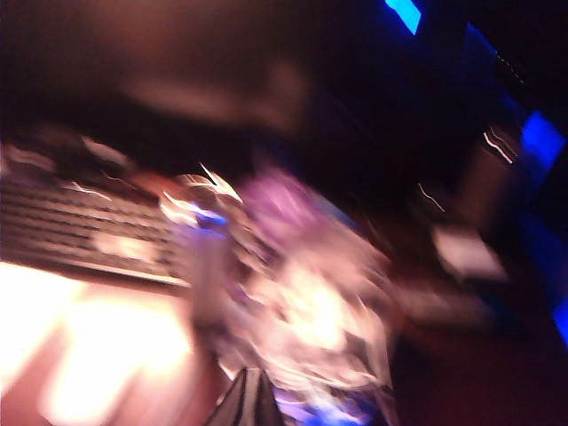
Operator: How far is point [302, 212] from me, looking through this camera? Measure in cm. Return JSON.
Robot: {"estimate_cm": 63.0}
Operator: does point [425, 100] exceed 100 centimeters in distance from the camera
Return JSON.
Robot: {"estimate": false}
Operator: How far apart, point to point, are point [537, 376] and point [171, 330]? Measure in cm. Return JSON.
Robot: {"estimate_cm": 49.0}
